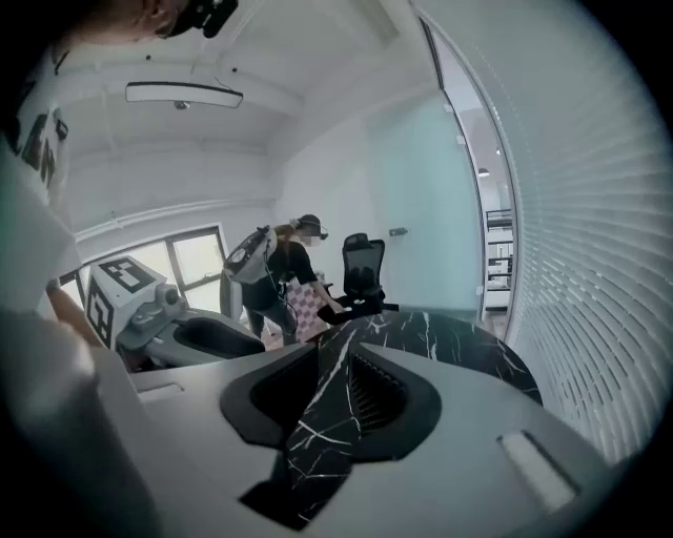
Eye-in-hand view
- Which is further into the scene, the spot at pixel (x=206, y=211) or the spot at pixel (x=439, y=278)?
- the spot at pixel (x=206, y=211)
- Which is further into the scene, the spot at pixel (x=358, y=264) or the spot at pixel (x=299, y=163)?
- the spot at pixel (x=299, y=163)
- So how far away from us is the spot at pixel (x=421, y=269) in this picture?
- around 1.60 metres
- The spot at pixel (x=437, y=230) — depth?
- around 1.40 metres
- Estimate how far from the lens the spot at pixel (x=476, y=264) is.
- around 1.24 metres
